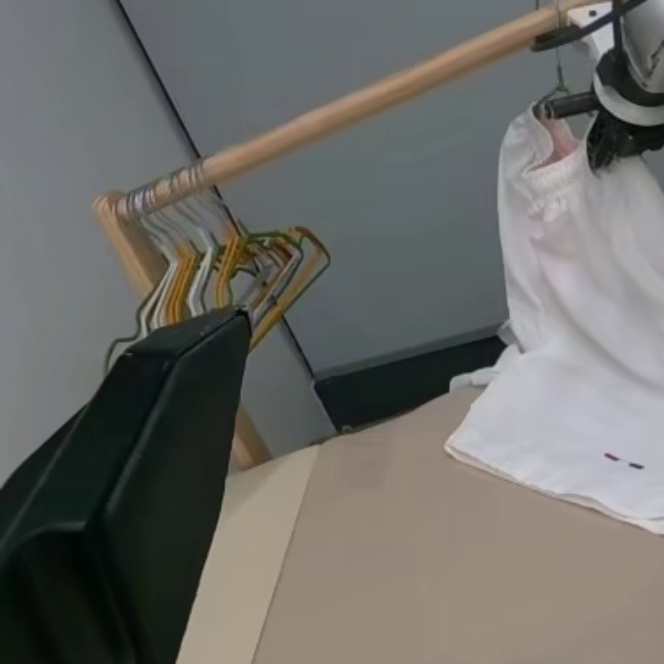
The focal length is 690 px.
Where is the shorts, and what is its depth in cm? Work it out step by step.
Location: (599, 346)
Endpoints: (587, 506), (654, 179)
Size in pixels = sqrt((654 - 587)^2 + (506 - 179)^2) = 334 px
Actual size: about 26.5 cm
Distance = focal length * actual size / size in pixels = 690 * 26.5 / 334 = 54.7 cm
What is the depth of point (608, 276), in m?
0.596
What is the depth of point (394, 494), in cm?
59.2
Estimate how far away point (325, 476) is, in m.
0.666
